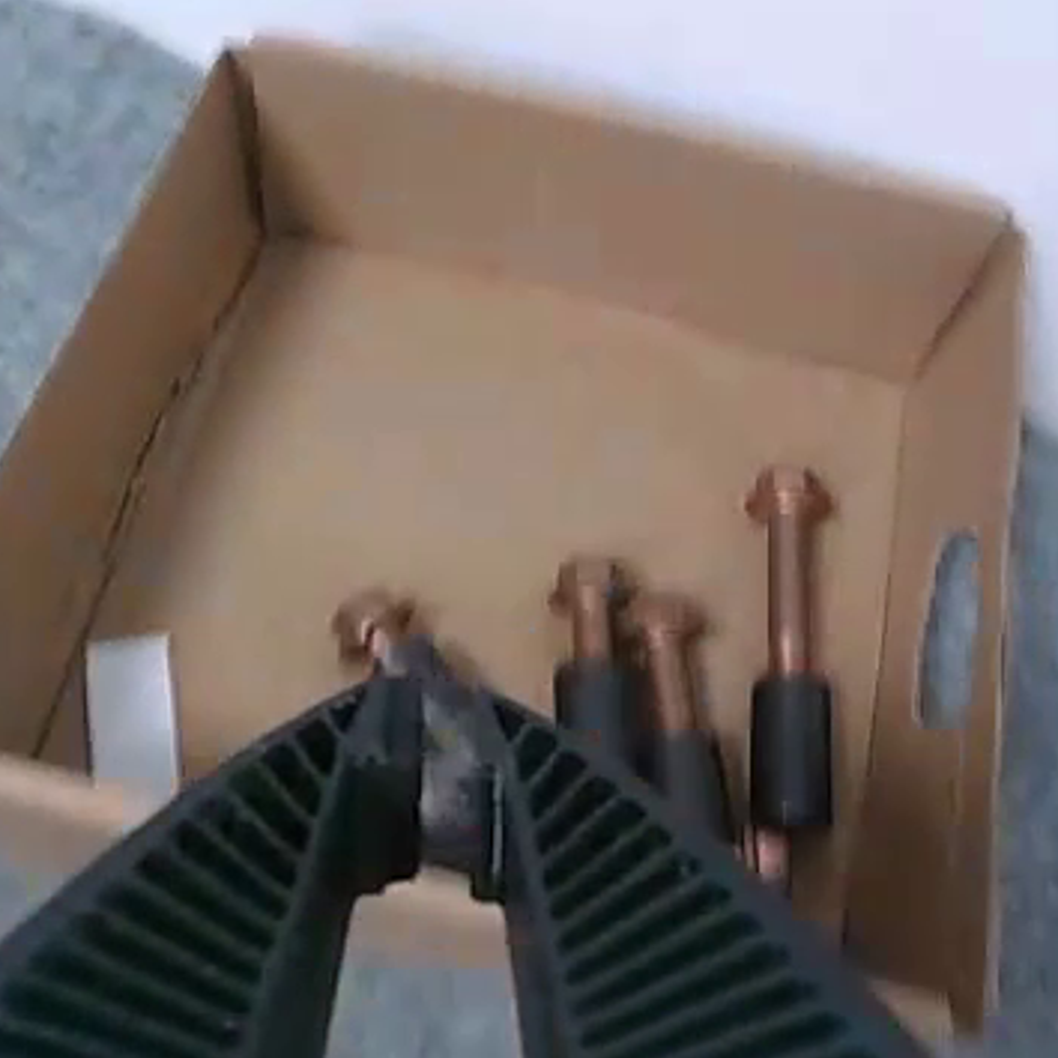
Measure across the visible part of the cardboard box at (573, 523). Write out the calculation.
True size: about 19.8 cm
Edges: (19, 430), (1006, 597)
Size in pixels = sqrt((1006 - 19)^2 + (597 - 430)^2) = 1001 px
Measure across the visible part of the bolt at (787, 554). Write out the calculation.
True size: about 5.1 cm
Edges: (787, 467), (787, 673)
Size in pixels = 673 - 467 = 206 px
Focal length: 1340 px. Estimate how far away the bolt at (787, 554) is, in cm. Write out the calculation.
Depth = focal length * true size / size in pixels = 1340 * 5.1 / 206 = 33.2 cm
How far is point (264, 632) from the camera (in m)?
0.310
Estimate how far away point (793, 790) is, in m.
0.290
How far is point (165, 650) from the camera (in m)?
0.305
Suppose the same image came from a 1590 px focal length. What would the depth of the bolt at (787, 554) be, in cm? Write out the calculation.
Depth = focal length * true size / size in pixels = 1590 * 5.1 / 206 = 39.4 cm
